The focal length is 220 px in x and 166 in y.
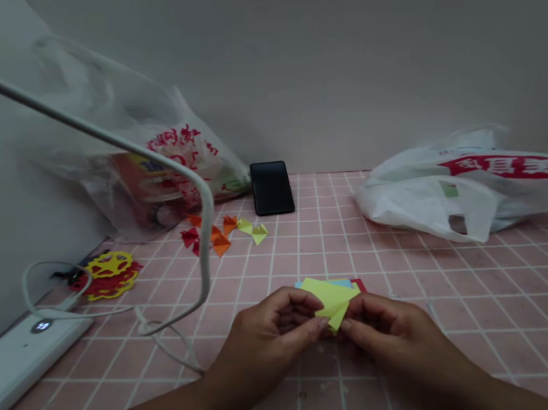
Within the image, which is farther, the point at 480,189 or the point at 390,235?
the point at 390,235

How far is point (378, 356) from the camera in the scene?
0.15 m

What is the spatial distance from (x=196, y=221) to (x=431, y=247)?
411 mm

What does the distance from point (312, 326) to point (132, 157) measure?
0.38 metres

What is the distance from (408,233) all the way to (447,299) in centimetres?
14.4

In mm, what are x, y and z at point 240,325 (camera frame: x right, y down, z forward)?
(-28, 131, 173)

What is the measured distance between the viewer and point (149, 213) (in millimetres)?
408

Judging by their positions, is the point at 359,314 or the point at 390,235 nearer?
the point at 359,314

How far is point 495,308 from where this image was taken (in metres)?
0.21

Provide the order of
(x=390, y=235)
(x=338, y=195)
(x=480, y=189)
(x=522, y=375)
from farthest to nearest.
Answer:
(x=338, y=195)
(x=390, y=235)
(x=480, y=189)
(x=522, y=375)

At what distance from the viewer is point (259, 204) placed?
0.45 m

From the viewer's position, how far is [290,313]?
211 millimetres

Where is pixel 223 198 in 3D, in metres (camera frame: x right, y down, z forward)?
(-0.104, -0.017, 0.493)

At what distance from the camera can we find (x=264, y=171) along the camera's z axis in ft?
1.64

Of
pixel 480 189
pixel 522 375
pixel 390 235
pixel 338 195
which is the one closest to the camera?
pixel 522 375

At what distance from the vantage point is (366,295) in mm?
194

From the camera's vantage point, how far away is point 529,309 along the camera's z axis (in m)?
0.20

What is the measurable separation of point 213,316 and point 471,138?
62.6 cm

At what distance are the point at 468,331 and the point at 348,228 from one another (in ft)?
0.76

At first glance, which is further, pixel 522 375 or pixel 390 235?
pixel 390 235

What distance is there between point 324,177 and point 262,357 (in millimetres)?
482

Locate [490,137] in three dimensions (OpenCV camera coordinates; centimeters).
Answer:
(44.5, -18.5, 43.0)

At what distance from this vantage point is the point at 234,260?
34.7cm
